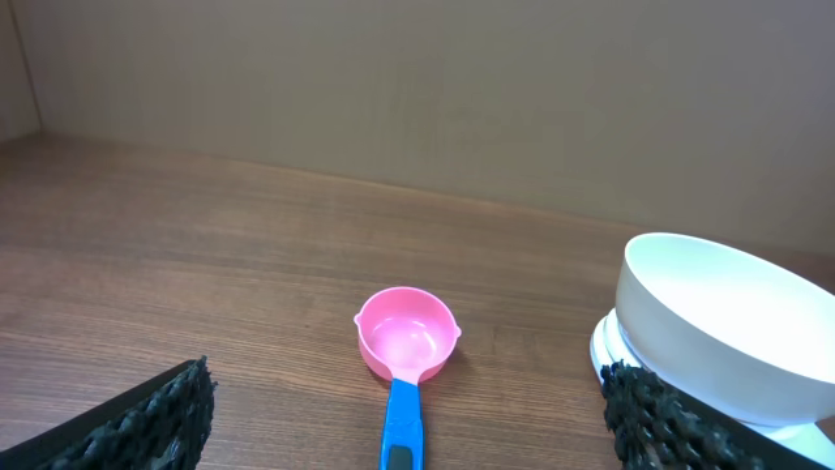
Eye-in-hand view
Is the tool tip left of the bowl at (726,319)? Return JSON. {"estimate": true}
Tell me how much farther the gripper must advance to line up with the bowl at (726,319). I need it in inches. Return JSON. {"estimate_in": 8.9}
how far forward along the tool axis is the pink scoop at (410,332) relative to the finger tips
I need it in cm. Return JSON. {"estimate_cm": 20.4}
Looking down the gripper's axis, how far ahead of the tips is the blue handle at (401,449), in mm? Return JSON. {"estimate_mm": 95}
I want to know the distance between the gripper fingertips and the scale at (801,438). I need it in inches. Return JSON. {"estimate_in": 13.9}
